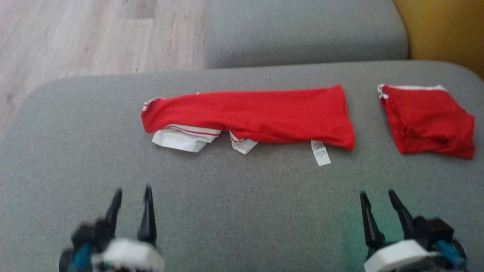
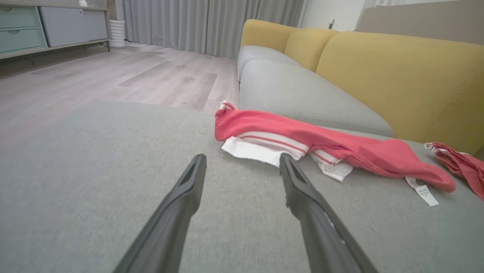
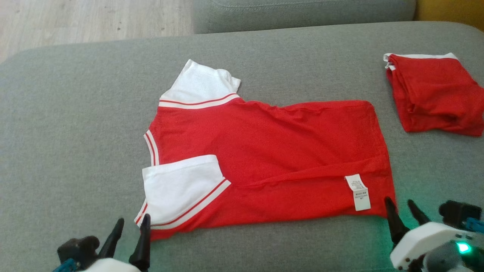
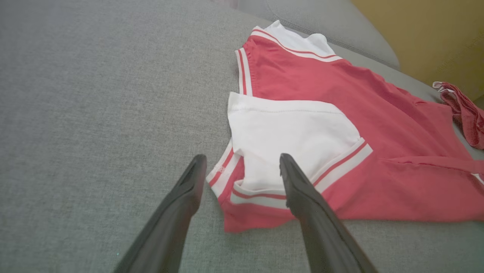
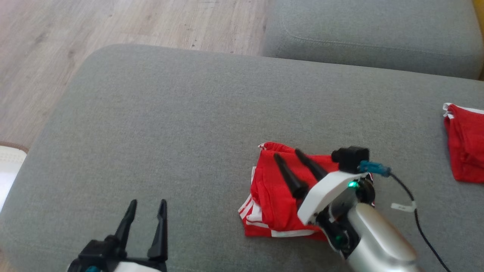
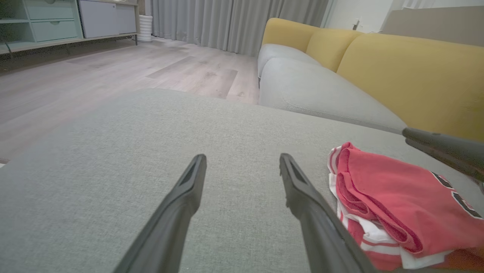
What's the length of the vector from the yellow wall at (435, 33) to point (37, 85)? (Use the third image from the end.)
approximately 39.4 inches
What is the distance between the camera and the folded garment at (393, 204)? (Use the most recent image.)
approximately 8.6 inches
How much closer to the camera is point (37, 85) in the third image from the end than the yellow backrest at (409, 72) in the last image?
27.1 inches
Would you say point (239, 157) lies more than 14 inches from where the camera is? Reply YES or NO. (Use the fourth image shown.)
NO
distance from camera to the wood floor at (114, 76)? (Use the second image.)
approximately 64.6 inches
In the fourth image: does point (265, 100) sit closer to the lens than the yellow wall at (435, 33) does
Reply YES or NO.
YES
